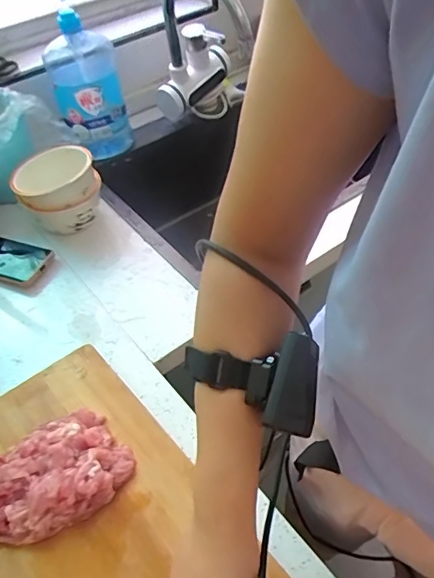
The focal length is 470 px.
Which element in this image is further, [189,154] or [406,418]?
[189,154]

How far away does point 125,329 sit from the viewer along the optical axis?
66.9 centimetres

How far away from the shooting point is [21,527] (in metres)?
0.457

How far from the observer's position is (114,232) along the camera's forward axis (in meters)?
0.795

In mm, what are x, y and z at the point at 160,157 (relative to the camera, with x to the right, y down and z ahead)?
(-110, -255, 961)

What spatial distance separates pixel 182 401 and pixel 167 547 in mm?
182

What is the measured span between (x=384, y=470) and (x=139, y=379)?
0.374 metres

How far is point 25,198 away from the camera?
0.716 meters

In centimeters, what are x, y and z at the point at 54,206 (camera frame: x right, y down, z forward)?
(-24.1, -12.0, 72.6)

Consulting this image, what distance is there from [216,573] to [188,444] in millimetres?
244

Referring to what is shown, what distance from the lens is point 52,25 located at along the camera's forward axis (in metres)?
0.847

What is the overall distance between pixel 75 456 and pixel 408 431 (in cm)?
37.2

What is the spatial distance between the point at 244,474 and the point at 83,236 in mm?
558

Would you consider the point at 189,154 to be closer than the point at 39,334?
No

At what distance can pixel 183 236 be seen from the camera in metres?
1.116

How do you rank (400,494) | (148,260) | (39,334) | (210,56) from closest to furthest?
(400,494) < (39,334) < (148,260) < (210,56)

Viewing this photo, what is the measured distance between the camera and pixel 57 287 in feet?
2.366

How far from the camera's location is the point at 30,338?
65.6 centimetres

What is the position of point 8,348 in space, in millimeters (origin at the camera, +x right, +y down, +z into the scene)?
(-282, 82, 645)

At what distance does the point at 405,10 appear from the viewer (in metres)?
0.186

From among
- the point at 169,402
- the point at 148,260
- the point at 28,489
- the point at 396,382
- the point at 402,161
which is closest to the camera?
the point at 402,161

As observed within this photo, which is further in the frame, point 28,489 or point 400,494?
point 28,489

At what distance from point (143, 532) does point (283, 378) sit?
26.3 cm
